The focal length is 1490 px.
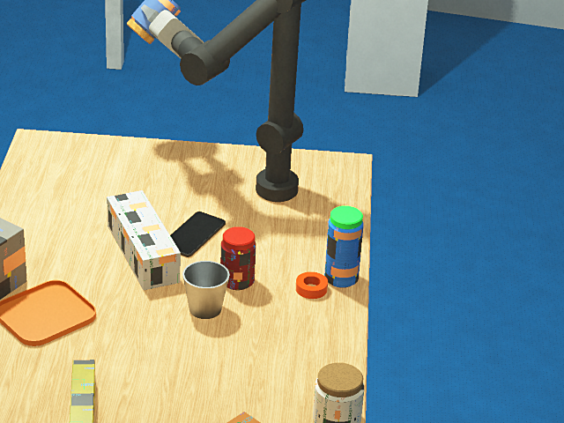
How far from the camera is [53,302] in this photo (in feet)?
8.90

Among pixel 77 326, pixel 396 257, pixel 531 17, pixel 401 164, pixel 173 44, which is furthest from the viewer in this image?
pixel 531 17

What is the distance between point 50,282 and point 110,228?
0.672 feet

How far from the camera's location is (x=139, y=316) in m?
2.70

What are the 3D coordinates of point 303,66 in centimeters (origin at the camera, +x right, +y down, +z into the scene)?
(7.8, -52.3, 536.6)

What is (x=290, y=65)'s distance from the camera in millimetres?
2874

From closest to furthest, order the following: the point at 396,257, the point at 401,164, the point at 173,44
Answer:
the point at 173,44 → the point at 396,257 → the point at 401,164

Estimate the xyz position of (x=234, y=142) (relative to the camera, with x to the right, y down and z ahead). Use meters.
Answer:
(-0.155, -0.228, 4.906)

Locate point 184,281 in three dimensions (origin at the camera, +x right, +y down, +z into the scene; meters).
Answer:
(-0.175, 0.126, 2.667)

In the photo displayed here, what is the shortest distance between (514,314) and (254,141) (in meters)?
1.16

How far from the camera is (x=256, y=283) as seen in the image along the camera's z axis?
2.80 meters

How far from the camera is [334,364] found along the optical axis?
2.46 meters

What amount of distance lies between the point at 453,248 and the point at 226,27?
1.80m

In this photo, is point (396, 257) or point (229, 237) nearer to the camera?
point (229, 237)

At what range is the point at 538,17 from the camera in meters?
5.71

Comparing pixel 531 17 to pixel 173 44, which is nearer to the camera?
pixel 173 44

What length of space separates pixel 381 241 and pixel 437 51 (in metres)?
1.28

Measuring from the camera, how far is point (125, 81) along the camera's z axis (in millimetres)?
5214

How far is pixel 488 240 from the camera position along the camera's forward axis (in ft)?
14.76

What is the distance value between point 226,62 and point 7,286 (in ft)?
1.96

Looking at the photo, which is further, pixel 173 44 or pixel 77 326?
pixel 173 44

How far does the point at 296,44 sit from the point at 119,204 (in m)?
0.46

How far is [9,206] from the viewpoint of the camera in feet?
9.75
